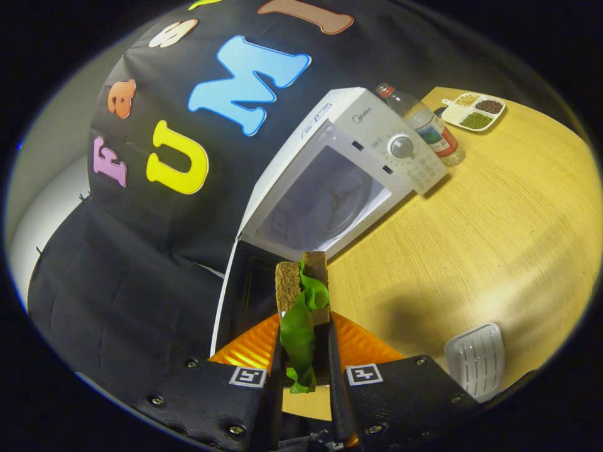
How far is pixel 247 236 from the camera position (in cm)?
42.7

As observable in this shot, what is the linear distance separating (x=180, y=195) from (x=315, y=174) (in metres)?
0.684

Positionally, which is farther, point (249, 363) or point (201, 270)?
point (201, 270)

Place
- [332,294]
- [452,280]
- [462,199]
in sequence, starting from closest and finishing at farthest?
[452,280], [462,199], [332,294]

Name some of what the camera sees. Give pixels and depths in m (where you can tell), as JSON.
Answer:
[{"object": "plastic bottle", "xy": [426, 125], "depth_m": 0.252}, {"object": "white ridged tray", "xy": [475, 359]}, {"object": "round wooden table", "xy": [483, 226], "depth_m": 0.216}, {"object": "round dial", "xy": [401, 146], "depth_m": 0.262}, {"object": "white microwave", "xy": [351, 163], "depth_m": 0.349}]

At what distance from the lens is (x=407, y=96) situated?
0.232 m

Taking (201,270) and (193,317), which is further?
(201,270)

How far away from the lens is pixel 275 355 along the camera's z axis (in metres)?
0.080

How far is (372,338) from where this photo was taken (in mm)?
91

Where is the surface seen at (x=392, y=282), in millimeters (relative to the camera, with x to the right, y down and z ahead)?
(160, 112, 324)

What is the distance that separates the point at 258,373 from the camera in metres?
0.059

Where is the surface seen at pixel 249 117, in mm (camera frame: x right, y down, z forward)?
(-163, -385, 540)

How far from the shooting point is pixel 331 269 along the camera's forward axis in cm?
49.4

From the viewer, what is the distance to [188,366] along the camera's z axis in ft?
0.176

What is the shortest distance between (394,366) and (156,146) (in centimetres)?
92.4

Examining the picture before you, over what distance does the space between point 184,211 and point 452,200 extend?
961mm

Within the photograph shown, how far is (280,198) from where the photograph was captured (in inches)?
14.63

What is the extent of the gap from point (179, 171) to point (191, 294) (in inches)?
27.43
